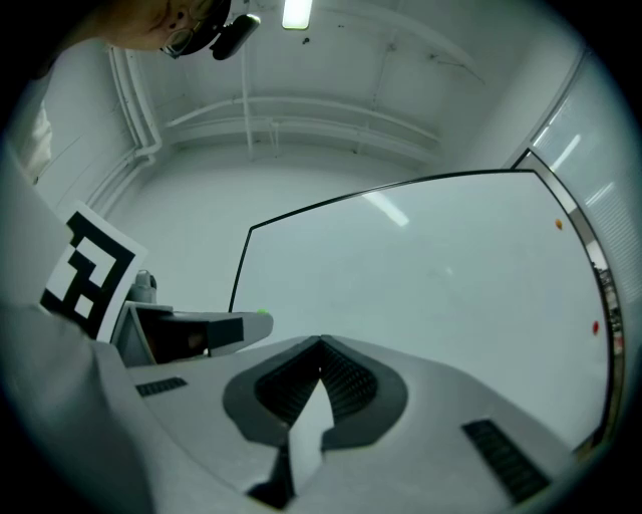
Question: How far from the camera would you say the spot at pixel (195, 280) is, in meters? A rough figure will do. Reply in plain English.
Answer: By my estimate, the spot at pixel (195, 280) is 0.85 m from the camera.

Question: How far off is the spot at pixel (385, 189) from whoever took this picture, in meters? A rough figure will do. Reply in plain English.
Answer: The range from the camera to the spot at pixel (385, 189) is 0.44 m.

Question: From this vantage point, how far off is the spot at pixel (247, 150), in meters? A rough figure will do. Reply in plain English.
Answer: The spot at pixel (247, 150) has a depth from the camera of 1.45 m.

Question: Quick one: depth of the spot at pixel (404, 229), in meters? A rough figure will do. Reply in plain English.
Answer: The range from the camera to the spot at pixel (404, 229) is 0.36 m.

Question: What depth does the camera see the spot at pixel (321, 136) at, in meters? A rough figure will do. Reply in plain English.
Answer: From the lens, the spot at pixel (321, 136) is about 1.69 m away.

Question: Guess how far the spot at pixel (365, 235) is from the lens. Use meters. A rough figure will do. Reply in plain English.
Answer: Looking through the camera, the spot at pixel (365, 235) is about 0.39 m away.

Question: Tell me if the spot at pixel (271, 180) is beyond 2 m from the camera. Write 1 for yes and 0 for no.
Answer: 0

